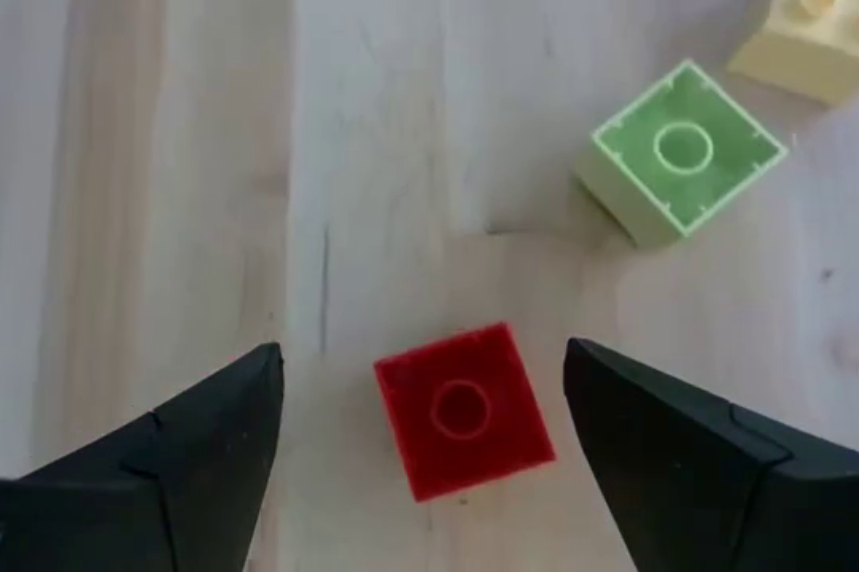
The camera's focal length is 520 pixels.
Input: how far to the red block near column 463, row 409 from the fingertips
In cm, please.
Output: About 1.2 centimetres straight-line.
